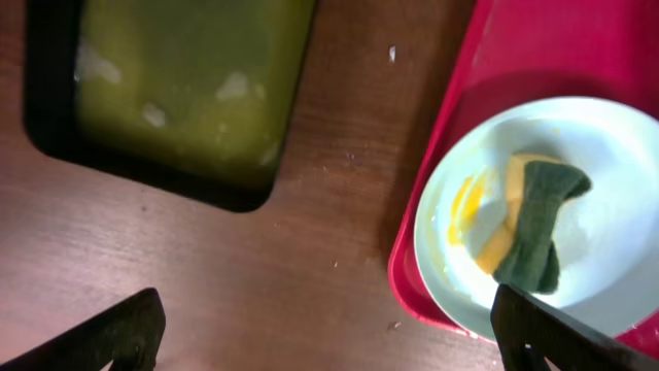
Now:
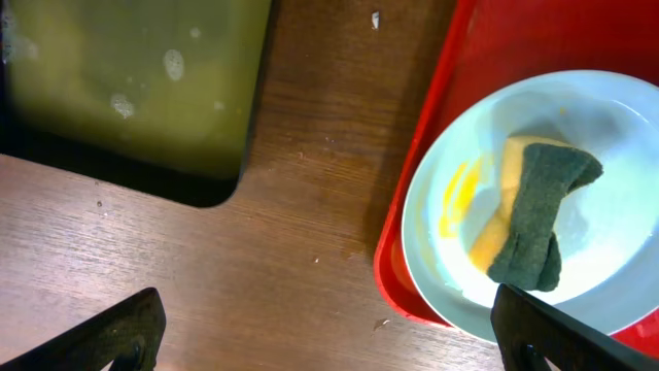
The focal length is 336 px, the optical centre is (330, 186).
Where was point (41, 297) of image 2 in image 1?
[85, 292]
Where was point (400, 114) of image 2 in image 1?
[413, 134]
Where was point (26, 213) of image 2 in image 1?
[79, 216]
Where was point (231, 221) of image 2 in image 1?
[260, 226]
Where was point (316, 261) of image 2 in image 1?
[335, 265]
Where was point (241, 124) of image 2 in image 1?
[273, 140]
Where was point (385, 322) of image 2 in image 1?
[397, 324]
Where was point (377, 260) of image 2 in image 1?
[391, 264]
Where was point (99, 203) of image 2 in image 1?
[143, 208]
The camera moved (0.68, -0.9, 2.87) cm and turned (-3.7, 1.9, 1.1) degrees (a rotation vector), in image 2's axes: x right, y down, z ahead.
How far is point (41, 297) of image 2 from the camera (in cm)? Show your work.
In image 1: (85, 292)
Lens distortion: small
With the camera's turn undone = (85, 292) rotated by (3.7, -1.9, -1.1) degrees = (74, 276)
Shift in x = 74 - 41 = 33 px
Pixels from centre = 74 - 330 = -256 px
Depth = (focal length * move right - pixels from centre * move ahead) / shift = (336 * 0.68 - (-256) * 2.87) / 33 = (228.48 - (-734.72)) / 33 = 963.2 / 33 = 29.2 cm
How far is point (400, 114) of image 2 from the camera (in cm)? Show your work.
In image 1: (413, 134)
Lens distortion: small
With the camera's turn undone = (413, 134) rotated by (3.7, -1.9, -1.1) degrees = (401, 111)
Shift in y = 111 - 114 = -3 px, too small to triangulate
Depth by eye ~ 22.0 cm
